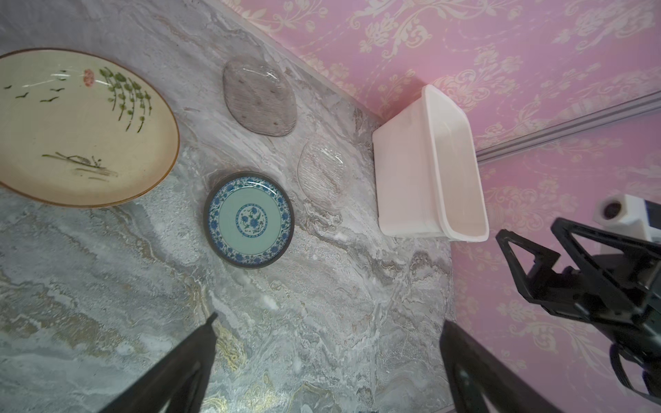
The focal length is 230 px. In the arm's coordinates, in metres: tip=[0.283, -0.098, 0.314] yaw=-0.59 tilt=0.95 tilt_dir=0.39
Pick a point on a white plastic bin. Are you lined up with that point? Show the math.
White plastic bin: at (430, 198)
Going straight down, the gripper lands at: (190, 292)
Error right in the image ≈ 0.381 m
Error up in the image ≈ 0.157 m
Image right, in the arm's axes = (cos(yaw), sin(yaw)) = (cos(-0.59), sin(-0.59)) = (0.831, -0.556)
Image up, in the arm's axes = (-sin(yaw), cos(yaw)) = (0.556, 0.831)
Move = error right × image right + error up × image up = 0.381 × (0.831, -0.556) + 0.157 × (0.556, 0.831) = (0.404, -0.081) m
Target = tip + move = (0.283, -0.098) + (0.404, -0.081) = (0.687, -0.179) m
Distance to move = √(0.404² + (-0.081)²) = 0.412 m
Lined up (within 0.02 m)? 0.412 ≥ 0.02, so no
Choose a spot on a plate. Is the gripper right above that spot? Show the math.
Plate: at (90, 131)
Going straight down, the gripper lands at: (190, 292)
Error right in the image ≈ -0.136 m
Error up in the image ≈ 0.185 m
Image right, in the arm's axes = (cos(yaw), sin(yaw)) = (cos(-0.59), sin(-0.59)) = (0.831, -0.556)
Image up, in the arm's axes = (-sin(yaw), cos(yaw)) = (0.556, 0.831)
Move = error right × image right + error up × image up = -0.136 × (0.831, -0.556) + 0.185 × (0.556, 0.831) = (-0.010, 0.229) m
Target = tip + move = (0.283, -0.098) + (-0.010, 0.229) = (0.273, 0.131) m
Distance to move = √((-0.010)² + 0.229²) = 0.229 m
Lined up (within 0.02 m)? 0.229 ≥ 0.02, so no
